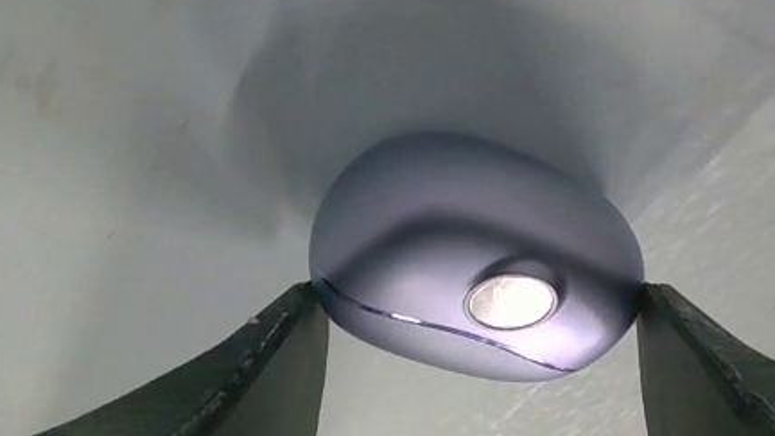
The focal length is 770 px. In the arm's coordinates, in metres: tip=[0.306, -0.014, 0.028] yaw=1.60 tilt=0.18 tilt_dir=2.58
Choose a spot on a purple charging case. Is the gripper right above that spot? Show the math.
Purple charging case: at (476, 262)
Where the gripper would land: (488, 306)
Error right in the picture ≈ -0.003 m
Error up in the picture ≈ 0.017 m
Picture right, in the arm's axes = (cos(yaw), sin(yaw)) = (cos(1.60), sin(1.60)) = (-0.029, 1.000)
Picture up, in the arm's axes = (-sin(yaw), cos(yaw)) = (-1.000, -0.029)
Move = error right · picture right + error up · picture up = -0.003 · (-0.029, 1.000) + 0.017 · (-1.000, -0.029) = (-0.017, -0.003) m
Target = tip + move = (0.306, -0.014) + (-0.017, -0.003) = (0.289, -0.017) m
Length of the move = √((-0.017)² + (-0.003)²) = 0.017 m
Lined up (within 0.02 m)? 0.017 < 0.02, so yes
